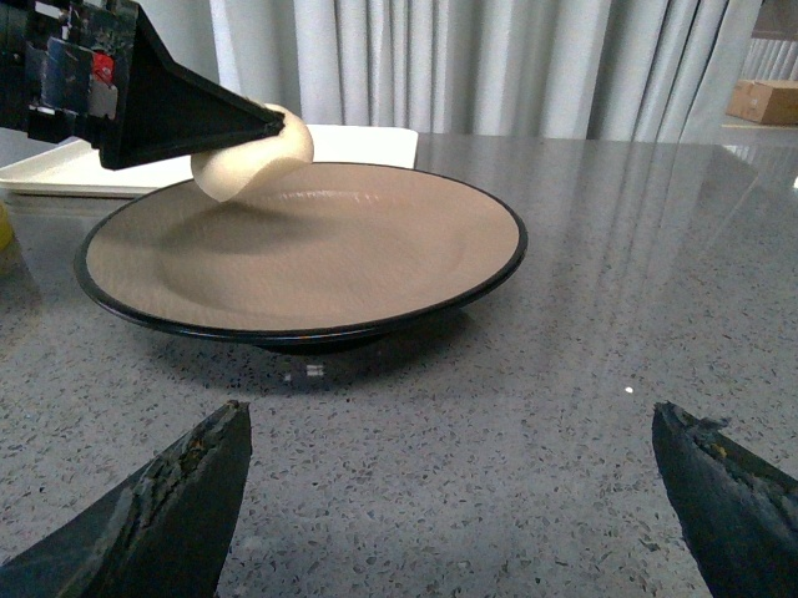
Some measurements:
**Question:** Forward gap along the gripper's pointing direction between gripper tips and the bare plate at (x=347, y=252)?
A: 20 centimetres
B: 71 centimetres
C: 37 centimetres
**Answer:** A

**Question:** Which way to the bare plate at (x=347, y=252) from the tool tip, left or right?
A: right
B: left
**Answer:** B

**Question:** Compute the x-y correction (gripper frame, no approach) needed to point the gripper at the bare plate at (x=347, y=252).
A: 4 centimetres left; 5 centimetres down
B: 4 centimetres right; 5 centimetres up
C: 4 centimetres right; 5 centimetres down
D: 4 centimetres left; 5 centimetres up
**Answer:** A

